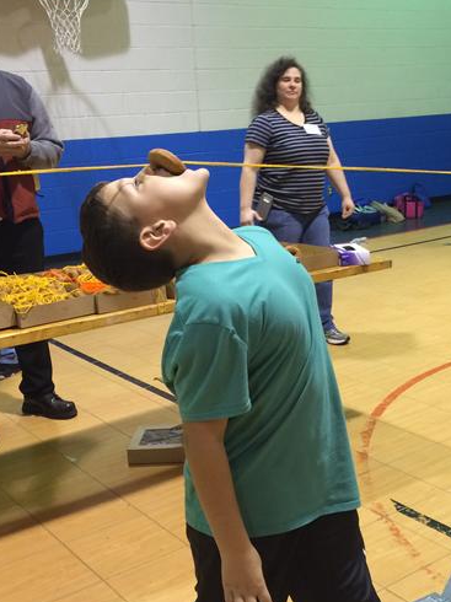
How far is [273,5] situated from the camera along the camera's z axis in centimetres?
809

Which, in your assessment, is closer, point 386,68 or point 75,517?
point 75,517

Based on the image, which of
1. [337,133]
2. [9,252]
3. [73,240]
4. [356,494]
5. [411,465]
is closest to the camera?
[356,494]

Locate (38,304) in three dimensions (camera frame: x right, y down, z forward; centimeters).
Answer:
(-65, 1, 281)

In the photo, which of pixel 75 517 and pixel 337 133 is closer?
pixel 75 517

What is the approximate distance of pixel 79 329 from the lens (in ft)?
9.47

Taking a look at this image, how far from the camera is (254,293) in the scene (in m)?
1.26

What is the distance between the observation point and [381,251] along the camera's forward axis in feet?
24.5

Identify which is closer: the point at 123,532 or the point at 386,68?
the point at 123,532

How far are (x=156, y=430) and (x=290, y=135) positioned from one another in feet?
5.61

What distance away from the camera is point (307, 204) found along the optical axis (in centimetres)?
427

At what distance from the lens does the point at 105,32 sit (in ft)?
23.3

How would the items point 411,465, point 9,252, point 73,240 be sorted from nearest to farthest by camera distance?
point 411,465 < point 9,252 < point 73,240

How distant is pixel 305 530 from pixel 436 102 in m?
9.06

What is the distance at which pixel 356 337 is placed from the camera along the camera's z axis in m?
4.90

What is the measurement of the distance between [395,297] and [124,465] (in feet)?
10.1

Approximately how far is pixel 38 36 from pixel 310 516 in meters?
6.21

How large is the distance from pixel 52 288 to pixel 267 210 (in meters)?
1.52

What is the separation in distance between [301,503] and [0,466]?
2.33 metres

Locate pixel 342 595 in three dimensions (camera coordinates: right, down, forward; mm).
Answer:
(215, 544, 1428)

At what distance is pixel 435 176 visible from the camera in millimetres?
9775

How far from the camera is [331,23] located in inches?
336

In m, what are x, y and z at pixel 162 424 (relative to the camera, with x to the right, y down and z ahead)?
(-0.29, 0.58, 3.70)
